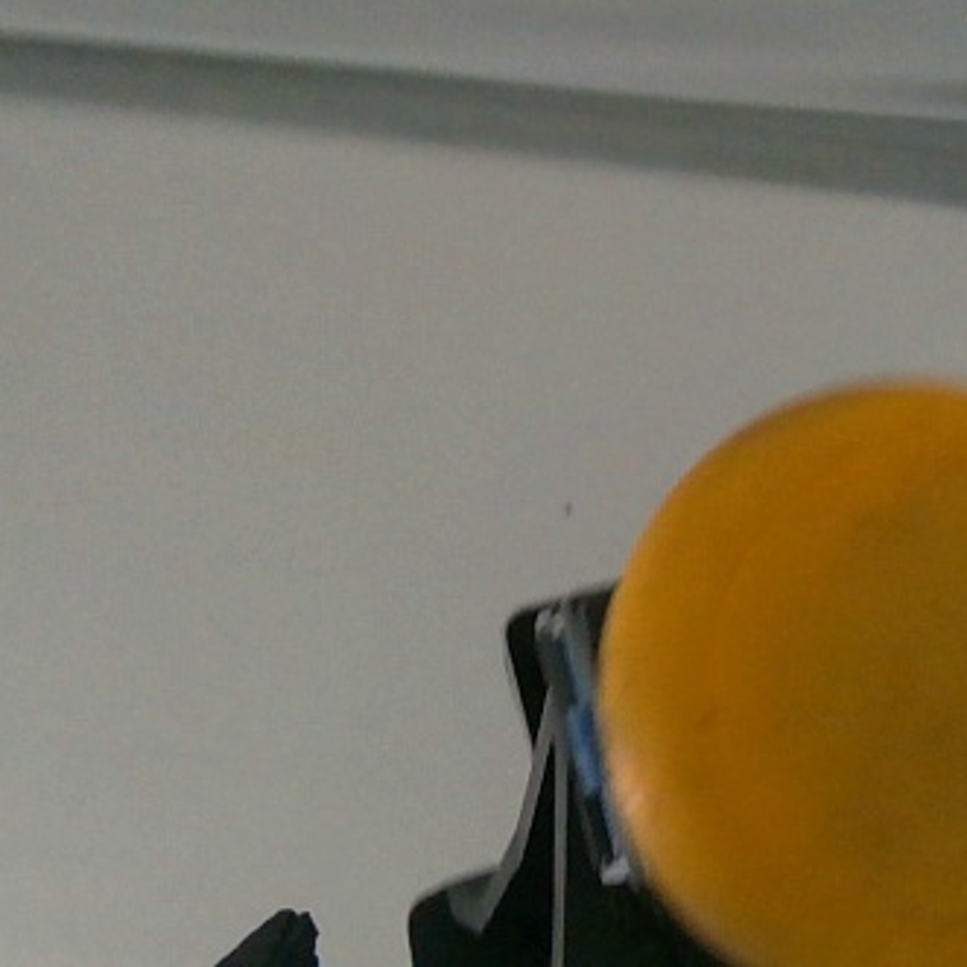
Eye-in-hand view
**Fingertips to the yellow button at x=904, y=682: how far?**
About 3.4 centimeters

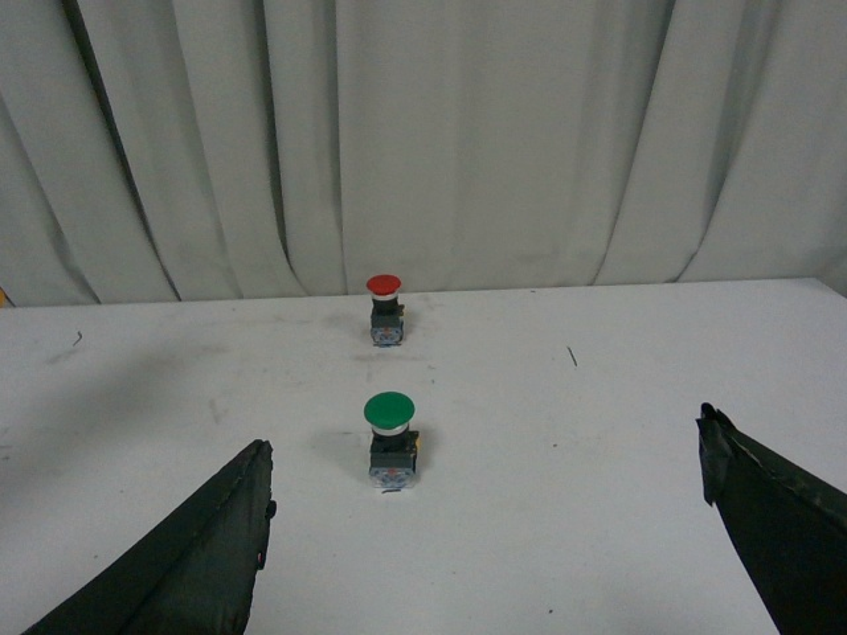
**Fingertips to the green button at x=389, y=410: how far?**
About 29.6 centimeters

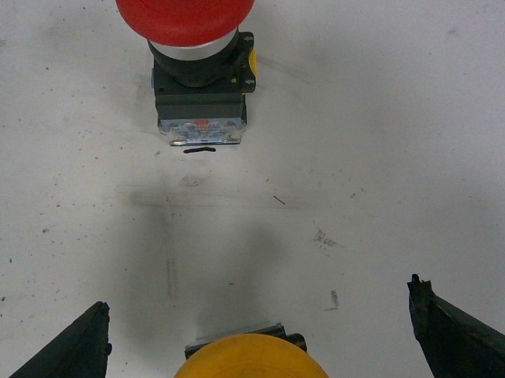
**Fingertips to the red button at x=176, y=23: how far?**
About 7.7 centimeters

